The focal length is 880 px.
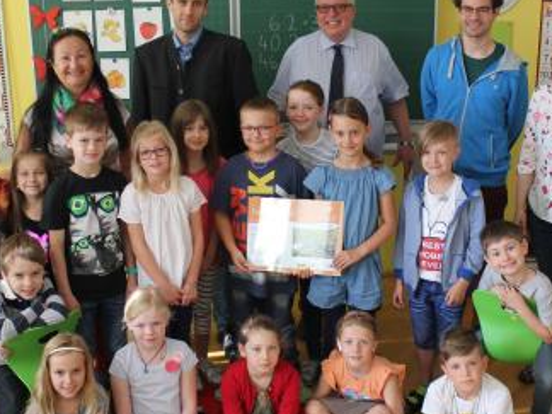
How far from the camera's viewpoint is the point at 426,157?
3643mm

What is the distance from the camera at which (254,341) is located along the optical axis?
3.38 meters

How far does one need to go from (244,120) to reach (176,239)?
58 cm

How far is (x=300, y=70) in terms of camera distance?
4221mm

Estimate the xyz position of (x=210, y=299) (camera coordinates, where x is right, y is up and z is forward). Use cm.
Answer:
(-30, -43, 412)

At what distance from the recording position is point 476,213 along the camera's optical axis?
12.1 ft

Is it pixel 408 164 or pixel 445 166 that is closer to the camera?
pixel 445 166

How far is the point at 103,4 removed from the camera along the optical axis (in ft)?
16.2

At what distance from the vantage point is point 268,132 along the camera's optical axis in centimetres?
375

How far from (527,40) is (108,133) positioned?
2.76 meters

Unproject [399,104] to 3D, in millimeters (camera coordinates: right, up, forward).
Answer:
(613, 506, 4391)

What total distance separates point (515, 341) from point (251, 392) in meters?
1.06

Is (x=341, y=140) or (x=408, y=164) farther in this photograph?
(x=408, y=164)

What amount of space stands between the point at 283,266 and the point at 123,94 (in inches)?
72.0

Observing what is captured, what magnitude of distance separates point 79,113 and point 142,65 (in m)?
0.71

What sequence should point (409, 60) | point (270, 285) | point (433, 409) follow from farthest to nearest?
point (409, 60) > point (270, 285) > point (433, 409)

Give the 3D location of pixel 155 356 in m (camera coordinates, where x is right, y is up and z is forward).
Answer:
(-0.46, -0.57, 3.36)

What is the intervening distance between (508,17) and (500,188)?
4.97ft

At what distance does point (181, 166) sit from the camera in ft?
12.6

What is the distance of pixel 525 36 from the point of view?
17.2ft

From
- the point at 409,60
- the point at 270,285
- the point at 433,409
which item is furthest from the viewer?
the point at 409,60

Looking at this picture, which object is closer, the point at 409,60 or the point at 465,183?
the point at 465,183

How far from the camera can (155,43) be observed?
412 centimetres
